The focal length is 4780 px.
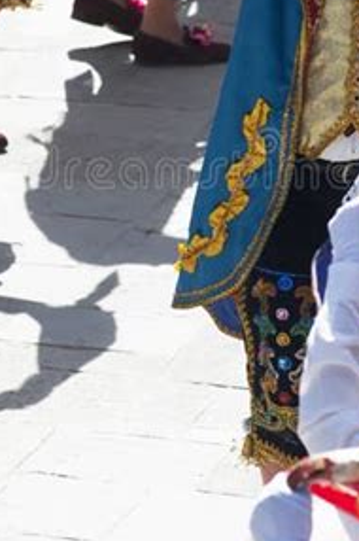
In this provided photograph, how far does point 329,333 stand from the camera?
21.9 feet

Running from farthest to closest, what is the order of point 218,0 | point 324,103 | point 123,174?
point 218,0 > point 123,174 > point 324,103

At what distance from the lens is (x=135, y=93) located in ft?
48.0

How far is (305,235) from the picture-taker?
926cm

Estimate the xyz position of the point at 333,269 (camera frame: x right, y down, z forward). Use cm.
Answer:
(22, 0, 692)

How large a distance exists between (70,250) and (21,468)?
216 centimetres

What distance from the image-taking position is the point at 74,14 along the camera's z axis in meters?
15.2

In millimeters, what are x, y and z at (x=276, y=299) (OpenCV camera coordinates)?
(190, 57, 9326)

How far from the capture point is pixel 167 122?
14.2 m

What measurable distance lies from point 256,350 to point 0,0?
169 inches

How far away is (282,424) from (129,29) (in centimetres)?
599

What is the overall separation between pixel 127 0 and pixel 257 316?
19.8ft

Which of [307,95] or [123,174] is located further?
[123,174]

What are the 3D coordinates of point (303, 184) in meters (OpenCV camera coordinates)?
(0.24, -0.17, 9.24)

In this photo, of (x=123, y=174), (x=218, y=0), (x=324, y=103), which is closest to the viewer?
(x=324, y=103)

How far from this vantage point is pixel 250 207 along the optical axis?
364 inches

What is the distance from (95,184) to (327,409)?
7.01 m

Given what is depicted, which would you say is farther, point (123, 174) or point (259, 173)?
point (123, 174)

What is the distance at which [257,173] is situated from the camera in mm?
9196

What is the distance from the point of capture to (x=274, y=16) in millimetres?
9167

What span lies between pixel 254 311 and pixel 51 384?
2.07m

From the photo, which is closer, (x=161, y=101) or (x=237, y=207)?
(x=237, y=207)

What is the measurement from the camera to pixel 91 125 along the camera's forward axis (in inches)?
560
